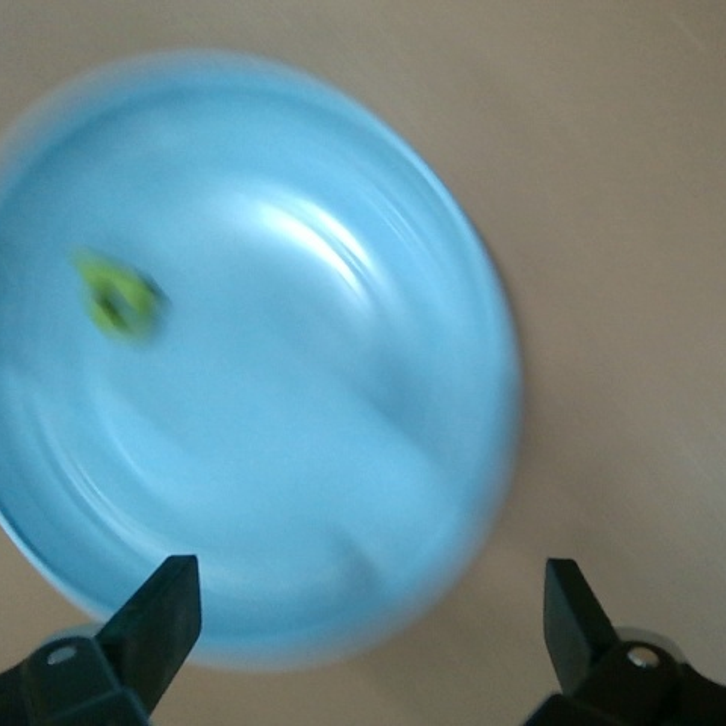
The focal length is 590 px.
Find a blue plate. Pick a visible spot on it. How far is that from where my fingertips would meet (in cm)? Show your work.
Where the fingertips would meet: pixel (371, 591), depth ~ 16.4 cm
Blue plate: pixel (374, 454), depth ~ 20.8 cm
Ahead = object depth - fingertip depth = 20.8 - 16.4 = 4.4 cm
Right of the fingertips ~ -0.2 cm
Down from the fingertips ~ -3.2 cm
Total distance = sqrt(ahead**2 + right**2 + down**2) = sqrt(4.4**2 + (-0.2)**2 + (-3.2)**2) = 5.4 cm
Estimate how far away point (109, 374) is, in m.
0.22
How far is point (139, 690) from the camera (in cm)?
11.6
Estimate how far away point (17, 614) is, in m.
0.24
